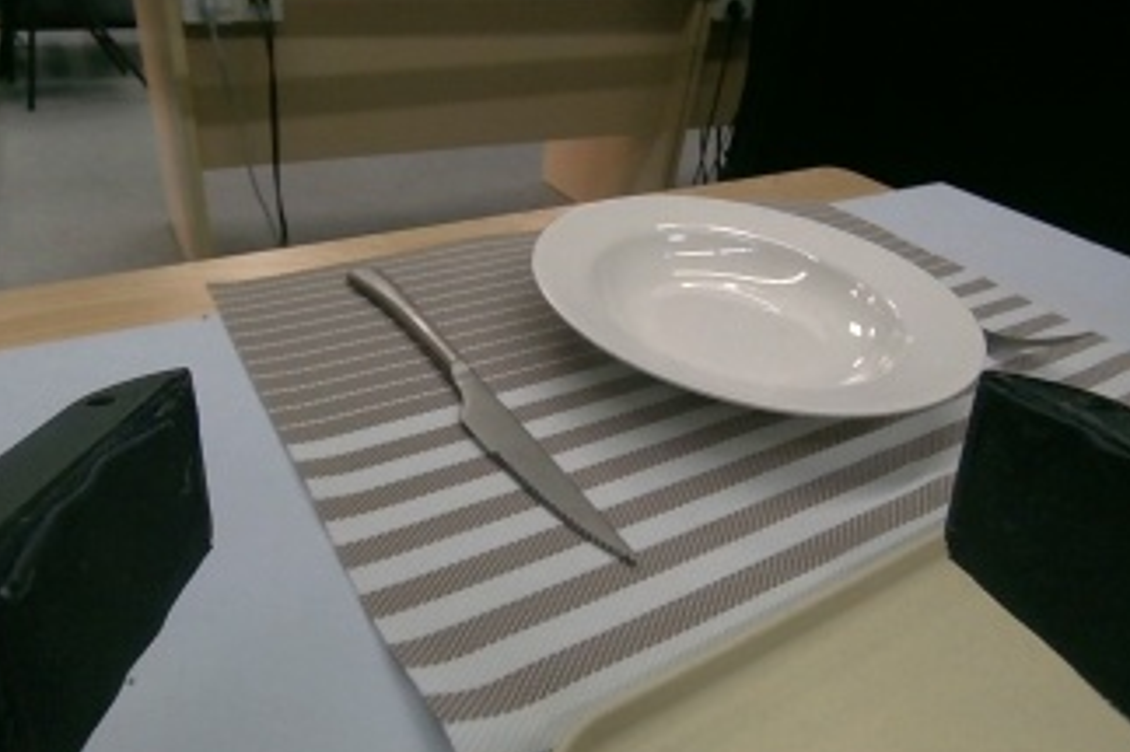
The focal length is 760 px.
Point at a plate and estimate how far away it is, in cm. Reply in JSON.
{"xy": [746, 302], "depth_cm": 41.9}
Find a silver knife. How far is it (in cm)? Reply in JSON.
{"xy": [488, 421], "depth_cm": 32.0}
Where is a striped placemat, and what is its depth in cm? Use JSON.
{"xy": [757, 498], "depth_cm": 29.7}
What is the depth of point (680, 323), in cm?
39.4
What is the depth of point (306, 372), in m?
0.342
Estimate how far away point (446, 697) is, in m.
0.215
